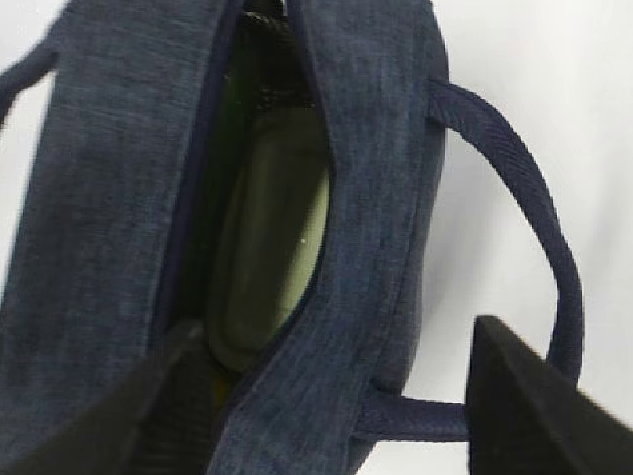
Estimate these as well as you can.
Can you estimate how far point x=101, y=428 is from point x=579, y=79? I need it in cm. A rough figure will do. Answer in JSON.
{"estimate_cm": 39}
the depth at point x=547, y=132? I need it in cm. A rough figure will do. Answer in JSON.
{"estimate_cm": 40}
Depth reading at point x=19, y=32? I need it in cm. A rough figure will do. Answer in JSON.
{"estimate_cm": 46}
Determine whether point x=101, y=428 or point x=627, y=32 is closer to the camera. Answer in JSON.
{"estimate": "point x=101, y=428"}
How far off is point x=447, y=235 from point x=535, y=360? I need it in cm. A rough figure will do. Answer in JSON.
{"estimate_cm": 31}
